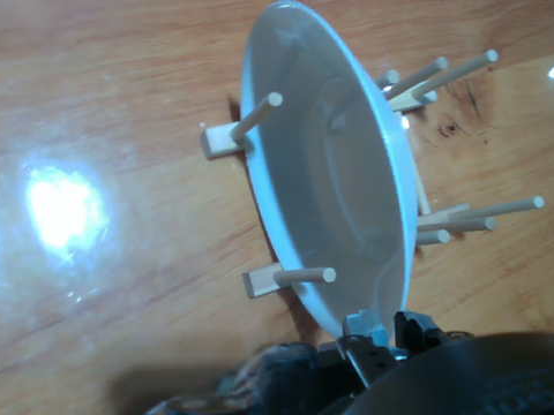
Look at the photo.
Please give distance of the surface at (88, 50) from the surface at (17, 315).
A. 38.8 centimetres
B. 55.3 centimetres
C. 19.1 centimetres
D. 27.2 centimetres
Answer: C
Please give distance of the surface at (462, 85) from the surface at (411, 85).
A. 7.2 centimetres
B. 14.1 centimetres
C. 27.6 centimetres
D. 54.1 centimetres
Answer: B
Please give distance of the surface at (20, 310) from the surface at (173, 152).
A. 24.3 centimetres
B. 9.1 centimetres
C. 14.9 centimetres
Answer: C
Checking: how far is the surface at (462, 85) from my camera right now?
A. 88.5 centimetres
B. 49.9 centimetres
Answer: B
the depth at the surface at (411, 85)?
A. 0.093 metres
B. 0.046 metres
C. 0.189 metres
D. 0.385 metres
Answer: D
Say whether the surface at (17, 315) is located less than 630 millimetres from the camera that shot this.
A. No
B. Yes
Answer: B
